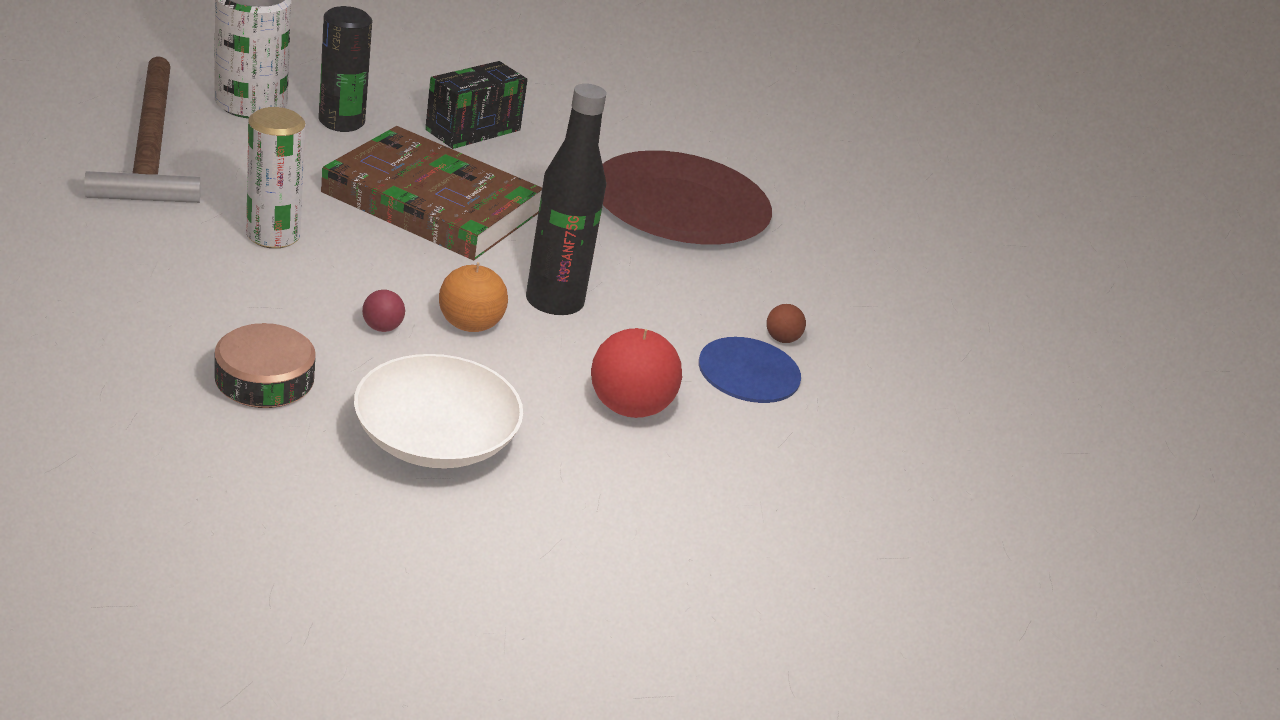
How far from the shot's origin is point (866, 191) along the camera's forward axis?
176.9 centimetres

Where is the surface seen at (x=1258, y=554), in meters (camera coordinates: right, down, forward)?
(0.566, 0.178, 1.321)

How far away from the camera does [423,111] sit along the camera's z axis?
173.5 cm

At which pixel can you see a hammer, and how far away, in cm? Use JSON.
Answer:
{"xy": [147, 154], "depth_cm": 149.7}

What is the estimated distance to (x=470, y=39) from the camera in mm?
1924

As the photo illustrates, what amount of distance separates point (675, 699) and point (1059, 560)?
1.329 ft

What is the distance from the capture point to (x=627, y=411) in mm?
1293

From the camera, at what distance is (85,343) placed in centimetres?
127.2

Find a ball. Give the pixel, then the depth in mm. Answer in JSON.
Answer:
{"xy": [383, 310], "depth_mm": 1336}

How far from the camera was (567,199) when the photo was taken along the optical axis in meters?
1.359

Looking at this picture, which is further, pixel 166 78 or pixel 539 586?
pixel 166 78

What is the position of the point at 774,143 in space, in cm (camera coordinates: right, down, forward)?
(17.1, -27.5, 183.1)

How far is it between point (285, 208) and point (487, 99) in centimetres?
34.1

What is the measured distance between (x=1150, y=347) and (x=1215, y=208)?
1.374 feet

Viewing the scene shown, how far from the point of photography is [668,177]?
170.0 centimetres

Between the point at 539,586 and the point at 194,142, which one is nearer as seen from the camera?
the point at 539,586

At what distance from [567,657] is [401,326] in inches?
16.89

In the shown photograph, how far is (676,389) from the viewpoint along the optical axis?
51.21 inches

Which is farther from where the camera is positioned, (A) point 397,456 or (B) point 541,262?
(B) point 541,262
